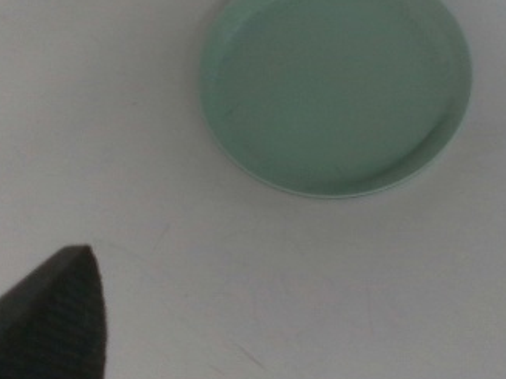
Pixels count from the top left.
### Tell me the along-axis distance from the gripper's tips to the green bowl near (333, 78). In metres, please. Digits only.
0.380

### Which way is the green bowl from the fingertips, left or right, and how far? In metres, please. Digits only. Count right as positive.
+0.022

